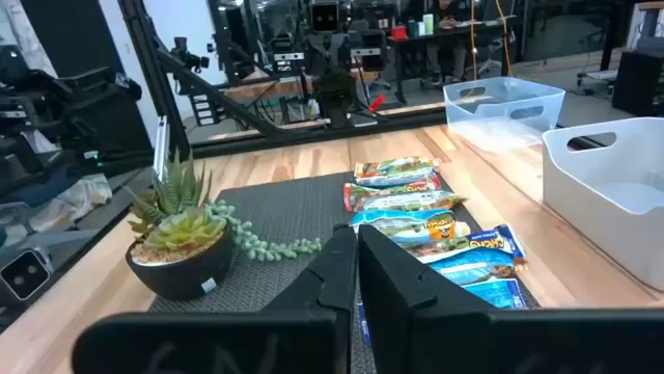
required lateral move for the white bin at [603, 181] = Right
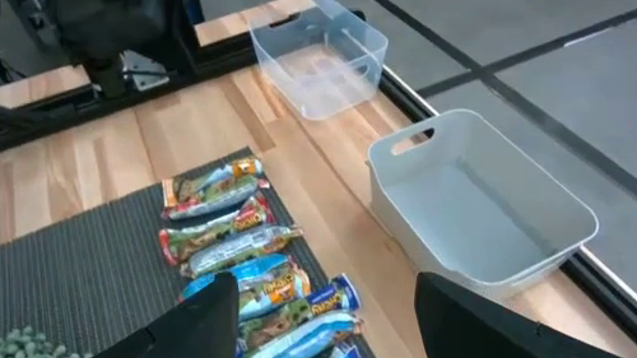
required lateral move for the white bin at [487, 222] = Right
